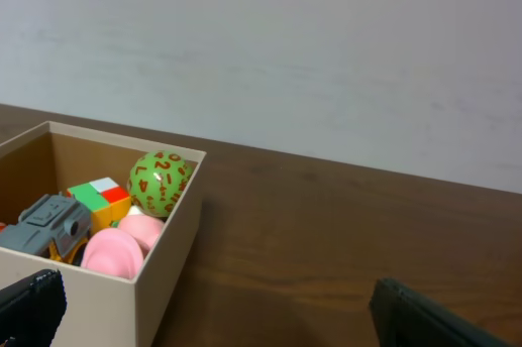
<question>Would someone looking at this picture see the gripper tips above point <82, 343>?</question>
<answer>Yes.</answer>
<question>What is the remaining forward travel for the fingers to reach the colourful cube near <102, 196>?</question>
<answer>22.4cm.</answer>
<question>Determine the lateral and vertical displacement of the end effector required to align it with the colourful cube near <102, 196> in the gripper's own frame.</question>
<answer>Left: 11.6cm, down: 8.2cm.</answer>
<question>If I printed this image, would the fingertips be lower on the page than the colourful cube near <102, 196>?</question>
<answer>Yes.</answer>
